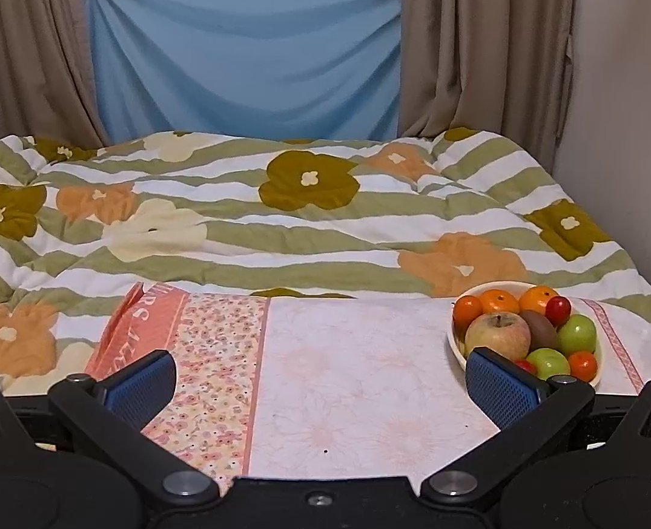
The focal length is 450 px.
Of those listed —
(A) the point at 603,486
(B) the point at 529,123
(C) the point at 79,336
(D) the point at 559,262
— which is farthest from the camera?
(B) the point at 529,123

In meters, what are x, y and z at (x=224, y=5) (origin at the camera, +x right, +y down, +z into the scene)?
(-0.359, -0.917, 1.389)

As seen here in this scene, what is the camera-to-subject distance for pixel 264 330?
0.533m

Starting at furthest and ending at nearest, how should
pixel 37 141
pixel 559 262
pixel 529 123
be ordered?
pixel 529 123
pixel 37 141
pixel 559 262

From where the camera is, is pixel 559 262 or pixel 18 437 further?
pixel 559 262

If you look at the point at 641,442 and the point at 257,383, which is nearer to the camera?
the point at 641,442

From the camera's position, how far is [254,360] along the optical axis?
19.51 inches

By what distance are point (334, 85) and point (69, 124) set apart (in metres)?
1.009

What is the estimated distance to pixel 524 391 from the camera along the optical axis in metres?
0.102

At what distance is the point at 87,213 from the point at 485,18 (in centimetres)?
130.1

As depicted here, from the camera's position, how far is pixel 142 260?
95.0 centimetres

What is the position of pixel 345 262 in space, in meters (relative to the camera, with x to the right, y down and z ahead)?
(0.041, -0.004, 0.936)

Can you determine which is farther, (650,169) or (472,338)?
(650,169)

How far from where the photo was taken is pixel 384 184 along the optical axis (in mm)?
1108

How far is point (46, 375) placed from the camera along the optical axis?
677mm

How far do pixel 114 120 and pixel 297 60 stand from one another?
74.1 centimetres

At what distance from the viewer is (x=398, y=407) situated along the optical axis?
444 mm

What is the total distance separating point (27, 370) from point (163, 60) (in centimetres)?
123.9

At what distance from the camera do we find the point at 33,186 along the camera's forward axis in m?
1.030

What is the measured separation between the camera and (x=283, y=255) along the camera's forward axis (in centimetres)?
97.2

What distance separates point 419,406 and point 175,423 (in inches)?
9.82

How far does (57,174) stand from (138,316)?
912 mm

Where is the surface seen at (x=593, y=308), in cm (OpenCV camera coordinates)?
(38.0, 6.5, 56.1)
